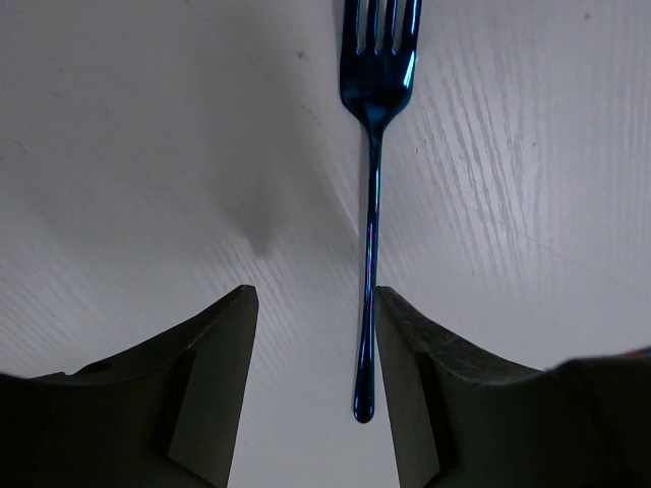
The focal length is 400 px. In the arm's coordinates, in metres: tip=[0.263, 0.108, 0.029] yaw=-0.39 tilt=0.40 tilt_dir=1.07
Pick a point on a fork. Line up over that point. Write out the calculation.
Fork: at (376, 75)
Where the gripper would land: (312, 268)
Offset right in the picture ≈ 0.023 m
Offset up in the picture ≈ 0.074 m
Picture right, in the arm's axes = (cos(yaw), sin(yaw)) = (cos(-0.39), sin(-0.39)) = (0.925, -0.380)
Picture up, in the arm's axes = (-sin(yaw), cos(yaw)) = (0.380, 0.925)
Move = offset right * picture right + offset up * picture up = 0.023 * (0.925, -0.380) + 0.074 * (0.380, 0.925) = (0.049, 0.060) m
Goal = tip + move = (0.263, 0.108) + (0.049, 0.060) = (0.312, 0.168) m
Length of the move = sqrt(0.049^2 + 0.060^2) = 0.077 m
Lined up to begin with (within 0.02 m)? 0.077 >= 0.02, so no
